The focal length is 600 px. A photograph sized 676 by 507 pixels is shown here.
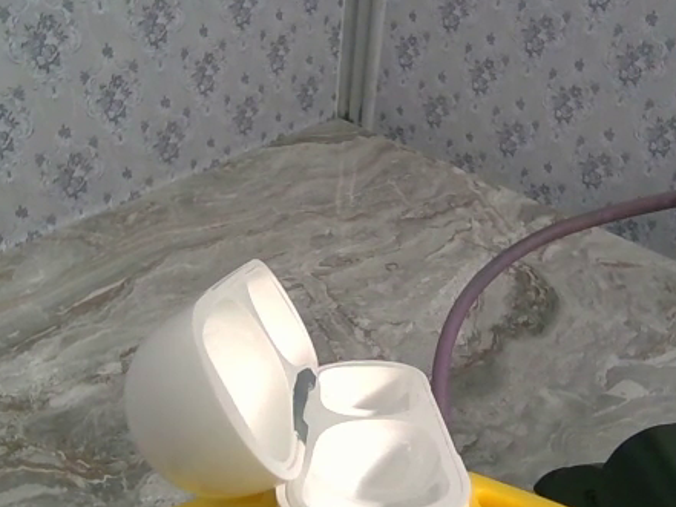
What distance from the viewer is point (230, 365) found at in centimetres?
6.3

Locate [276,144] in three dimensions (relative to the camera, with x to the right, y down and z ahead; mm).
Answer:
(-78, -138, 780)

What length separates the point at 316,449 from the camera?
7.1 cm

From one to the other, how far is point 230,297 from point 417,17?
79.6 cm

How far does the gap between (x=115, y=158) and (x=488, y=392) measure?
17.56 inches

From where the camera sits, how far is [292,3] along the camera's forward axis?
2.458 ft

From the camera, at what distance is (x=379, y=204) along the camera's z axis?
677 millimetres

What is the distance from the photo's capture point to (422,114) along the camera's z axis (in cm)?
85.6

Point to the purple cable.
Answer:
(468, 294)

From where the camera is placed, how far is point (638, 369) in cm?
48.8

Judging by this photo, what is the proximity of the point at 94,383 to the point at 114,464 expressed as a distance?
0.247ft

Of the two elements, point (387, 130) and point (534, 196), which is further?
point (387, 130)

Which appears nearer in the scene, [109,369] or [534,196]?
[109,369]

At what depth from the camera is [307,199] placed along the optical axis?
67.6cm

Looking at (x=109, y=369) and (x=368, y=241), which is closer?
(x=109, y=369)

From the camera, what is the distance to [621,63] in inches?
25.85

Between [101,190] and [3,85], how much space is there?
14.6 cm

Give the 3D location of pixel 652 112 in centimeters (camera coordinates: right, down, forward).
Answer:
(34.7, -15.6, 65.4)

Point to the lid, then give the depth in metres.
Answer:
(210, 382), 0.056 metres
